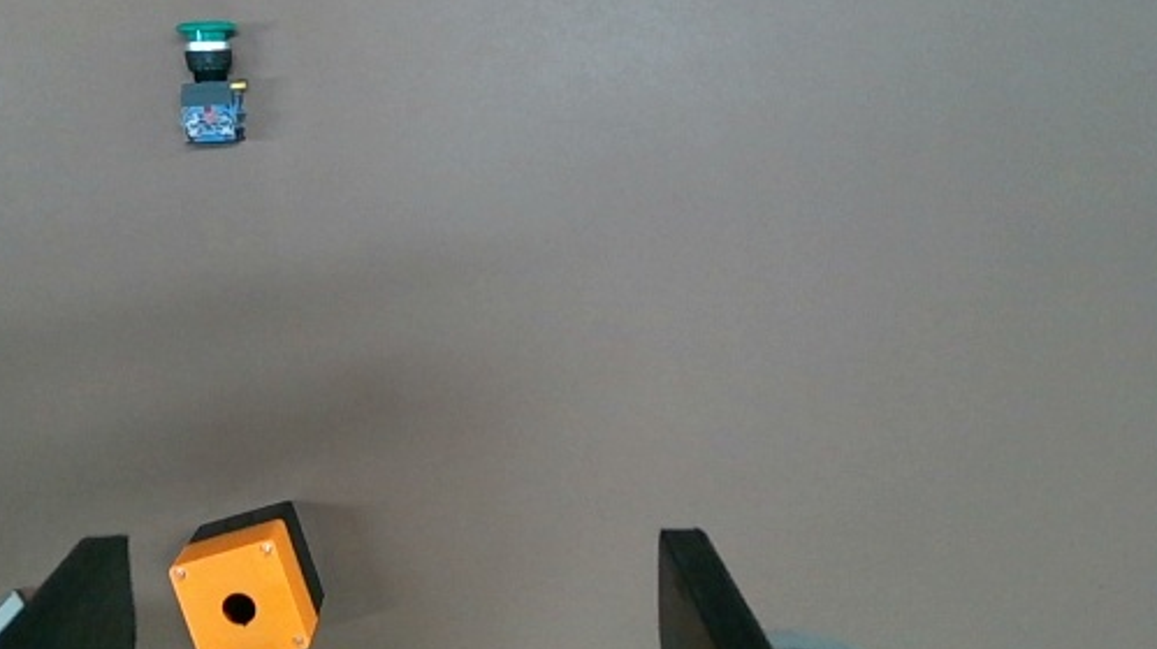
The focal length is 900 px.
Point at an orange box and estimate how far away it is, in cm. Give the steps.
Position in the image: (246, 582)
Edges: (181, 608), (313, 571)
Apparent size = √((313 - 181)² + (608 - 571)²) = 137 px
Real size ≈ 8.7 cm
Depth = focal length · real size / apparent size = 900 · 8.7 / 137 = 57.2 cm
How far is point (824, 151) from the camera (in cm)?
59.5
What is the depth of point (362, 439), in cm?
62.5
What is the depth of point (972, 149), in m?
0.592
